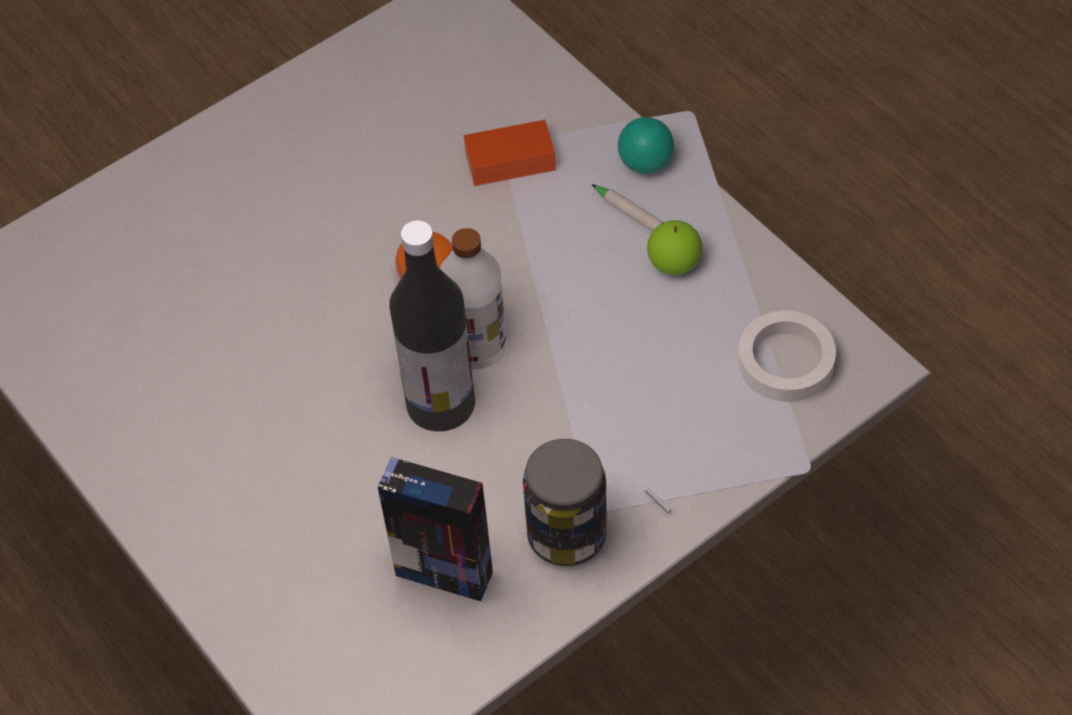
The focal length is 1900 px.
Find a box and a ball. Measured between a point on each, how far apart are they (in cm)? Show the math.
Box: pixel (509, 152), depth ≈ 224.0 cm
Ball: pixel (646, 145), depth ≈ 220.5 cm
Difference across the image ≈ 15.9 cm
Depth difference = 224.0 − 220.5 = 3.5 cm
Straight-line distance = √(difference across the image² + depth difference²) = √(15.9² + 3.5²) = 16.3 cm
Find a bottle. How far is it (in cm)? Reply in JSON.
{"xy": [478, 296], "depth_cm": 199.9}
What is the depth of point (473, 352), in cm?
208.2
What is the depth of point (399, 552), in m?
1.916
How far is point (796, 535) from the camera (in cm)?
265.9
